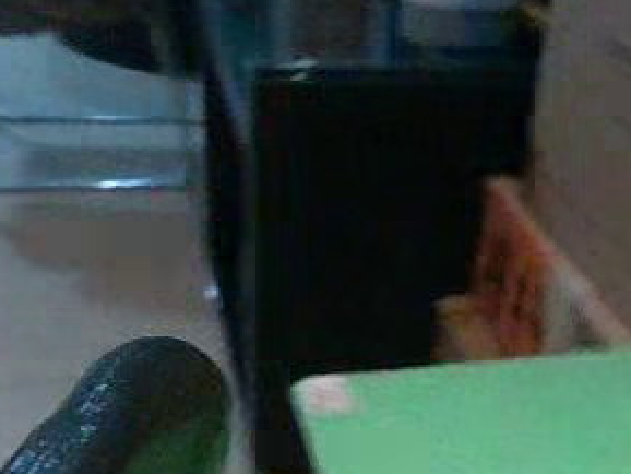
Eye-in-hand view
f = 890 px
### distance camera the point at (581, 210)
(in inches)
The camera is 29.2 inches from the point at (581, 210).

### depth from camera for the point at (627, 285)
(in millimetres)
Depth: 674 millimetres.

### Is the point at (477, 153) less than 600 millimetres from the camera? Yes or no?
no

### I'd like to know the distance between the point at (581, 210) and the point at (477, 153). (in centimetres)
roughly 17.3 centimetres

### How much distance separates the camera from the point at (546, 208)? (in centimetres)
Looks like 80.5 centimetres.

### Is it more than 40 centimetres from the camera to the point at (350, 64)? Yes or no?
yes

